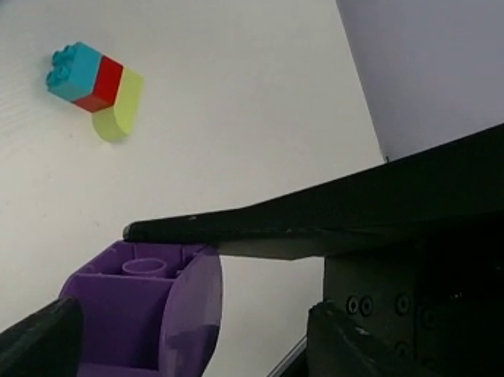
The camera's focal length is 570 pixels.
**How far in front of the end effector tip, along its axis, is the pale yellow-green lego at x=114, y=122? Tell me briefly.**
249 mm from the fingertips.

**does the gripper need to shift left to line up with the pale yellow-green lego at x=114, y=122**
Yes.

